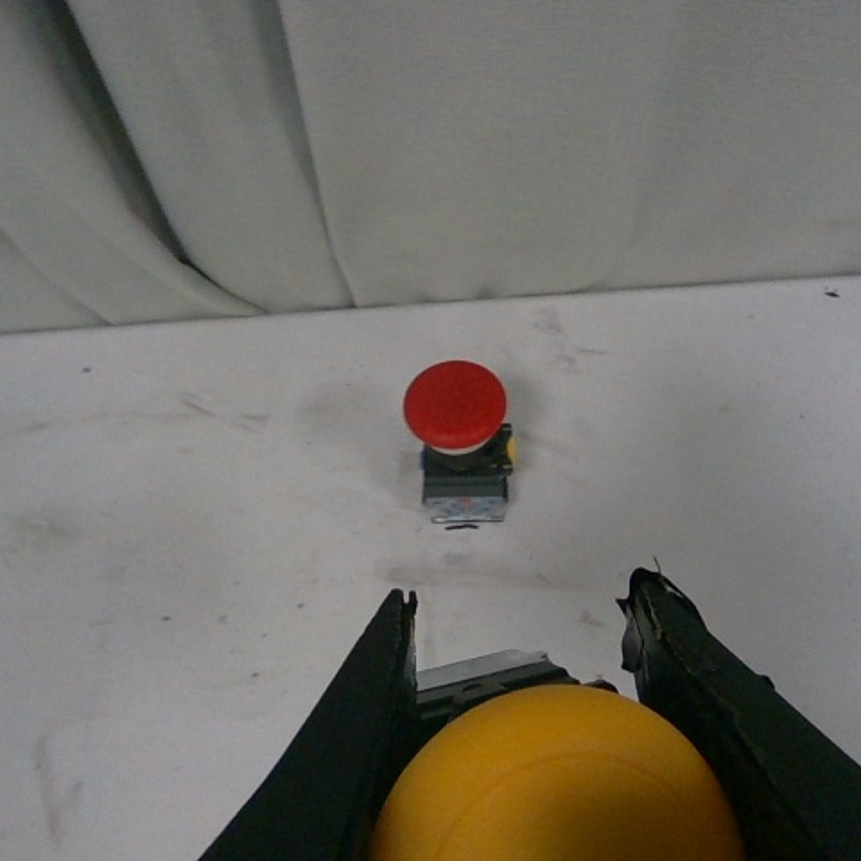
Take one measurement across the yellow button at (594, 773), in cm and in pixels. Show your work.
Actual span: about 3.1 cm
Opposite edges: (402, 773), (711, 773)
Apparent span = 711 - 402 = 309 px
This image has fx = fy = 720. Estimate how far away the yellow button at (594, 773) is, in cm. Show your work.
Depth = focal length * actual span / apparent span = 720 * 3.1 / 309 = 7.2 cm
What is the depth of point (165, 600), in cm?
31.3
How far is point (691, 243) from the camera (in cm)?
33.7
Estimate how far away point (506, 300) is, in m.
0.38
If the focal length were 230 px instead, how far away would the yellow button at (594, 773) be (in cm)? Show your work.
Depth = focal length * actual span / apparent span = 230 * 3.1 / 309 = 2.3 cm
